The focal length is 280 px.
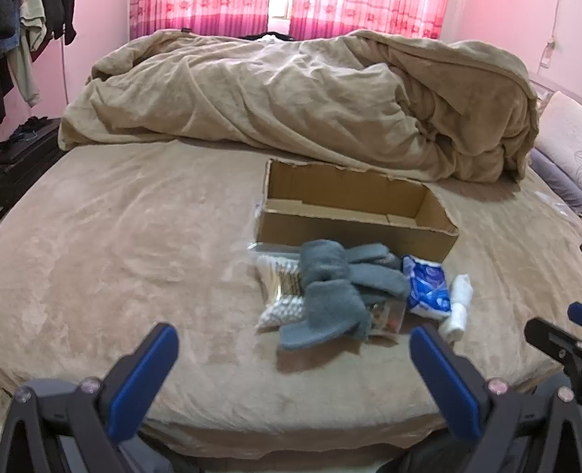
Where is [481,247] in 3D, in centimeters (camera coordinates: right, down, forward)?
(33.9, 1.5, 41.9)

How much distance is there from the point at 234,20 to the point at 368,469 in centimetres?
309.3

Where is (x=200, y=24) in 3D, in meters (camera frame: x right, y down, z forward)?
(-0.851, -2.006, 1.985)

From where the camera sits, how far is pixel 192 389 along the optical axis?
0.720 ft

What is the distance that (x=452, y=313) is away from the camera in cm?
26.8

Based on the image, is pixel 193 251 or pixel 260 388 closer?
pixel 260 388

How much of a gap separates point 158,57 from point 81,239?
1.639ft

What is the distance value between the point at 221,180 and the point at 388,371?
1.247ft

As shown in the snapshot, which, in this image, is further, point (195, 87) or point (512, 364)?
point (195, 87)

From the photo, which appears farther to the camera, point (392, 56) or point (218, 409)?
point (392, 56)

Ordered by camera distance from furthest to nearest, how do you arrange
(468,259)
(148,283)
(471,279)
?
(468,259)
(471,279)
(148,283)

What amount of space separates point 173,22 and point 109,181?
258.6 centimetres

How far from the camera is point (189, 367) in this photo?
0.23 m

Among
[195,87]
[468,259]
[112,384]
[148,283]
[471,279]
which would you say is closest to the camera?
[112,384]

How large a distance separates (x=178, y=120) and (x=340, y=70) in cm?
35.8

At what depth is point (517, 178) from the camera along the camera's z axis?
705 millimetres

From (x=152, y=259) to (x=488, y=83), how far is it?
0.65 meters

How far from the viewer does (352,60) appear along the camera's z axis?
0.61m

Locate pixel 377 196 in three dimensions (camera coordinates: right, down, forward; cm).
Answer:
(13.2, -6.2, 41.2)

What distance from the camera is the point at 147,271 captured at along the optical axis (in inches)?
11.73

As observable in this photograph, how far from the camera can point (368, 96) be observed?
48.2cm

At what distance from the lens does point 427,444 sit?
422 mm

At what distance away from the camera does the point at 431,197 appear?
1.289ft
